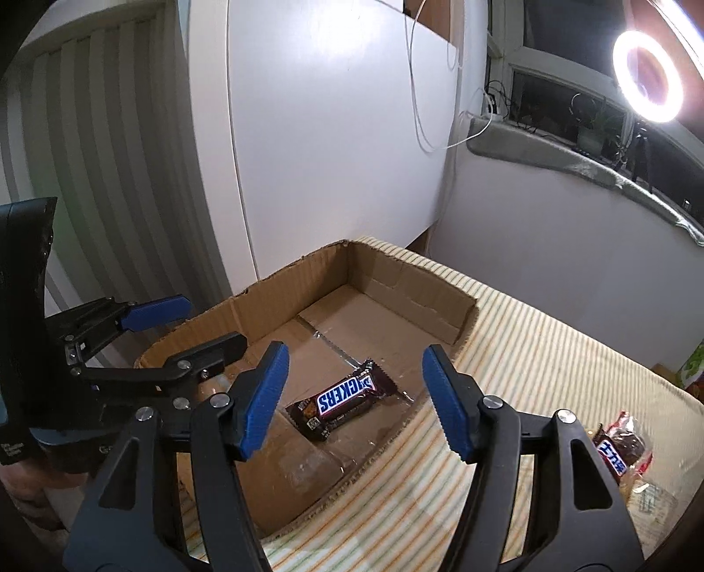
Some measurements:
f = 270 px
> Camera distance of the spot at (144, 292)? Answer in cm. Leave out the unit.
29.8
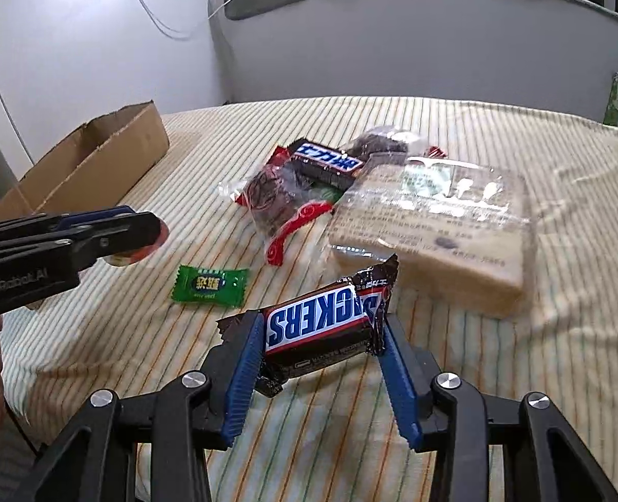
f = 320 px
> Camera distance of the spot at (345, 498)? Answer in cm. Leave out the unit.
9.9
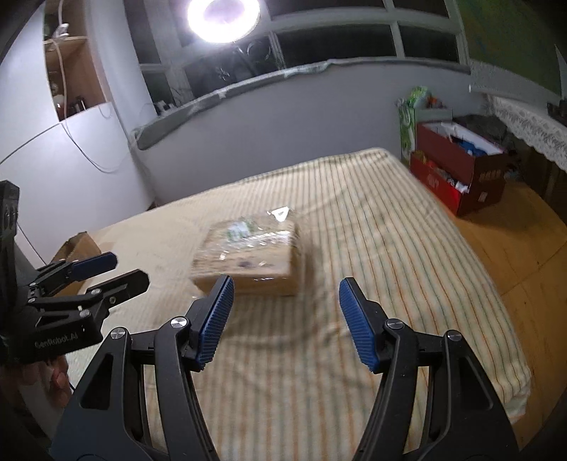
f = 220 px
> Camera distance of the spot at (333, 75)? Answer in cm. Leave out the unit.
60.6
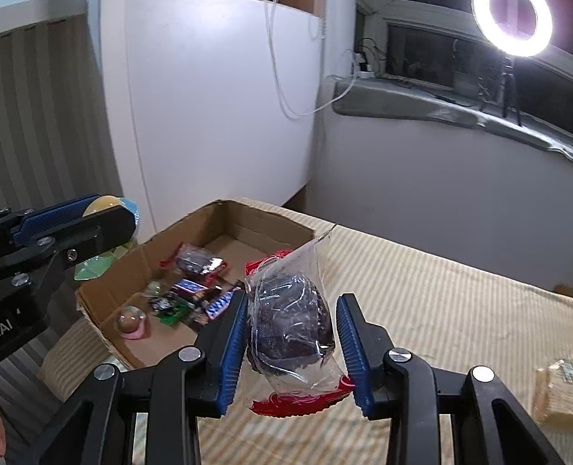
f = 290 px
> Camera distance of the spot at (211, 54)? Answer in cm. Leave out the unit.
37.4
